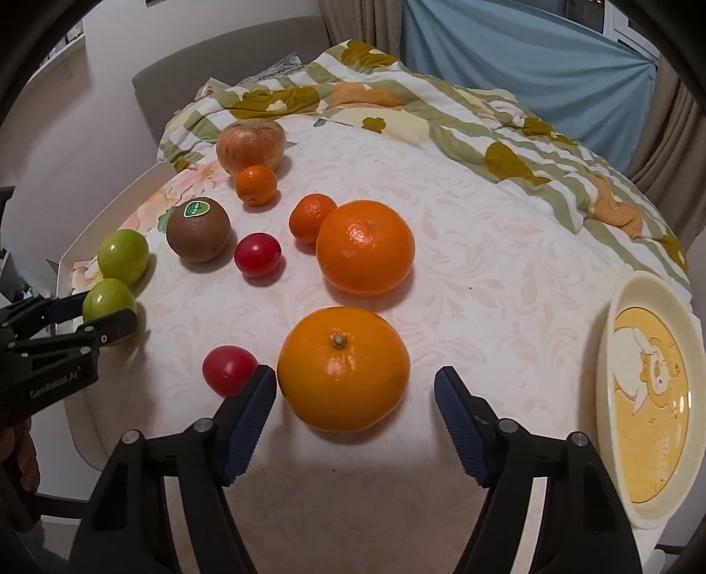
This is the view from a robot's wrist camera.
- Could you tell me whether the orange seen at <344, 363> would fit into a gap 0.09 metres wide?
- yes
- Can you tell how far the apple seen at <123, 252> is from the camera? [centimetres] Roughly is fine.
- The apple seen at <123, 252> appears at a camera distance of 16 centimetres.
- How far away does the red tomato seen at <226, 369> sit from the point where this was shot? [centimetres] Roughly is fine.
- Looking through the camera, the red tomato seen at <226, 369> is about 12 centimetres away.
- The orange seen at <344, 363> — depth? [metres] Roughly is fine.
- The camera sees the orange seen at <344, 363> at a depth of 0.10 metres.
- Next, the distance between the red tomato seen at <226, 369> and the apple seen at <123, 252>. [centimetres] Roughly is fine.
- The straight-line distance between the red tomato seen at <226, 369> and the apple seen at <123, 252> is 15 centimetres.
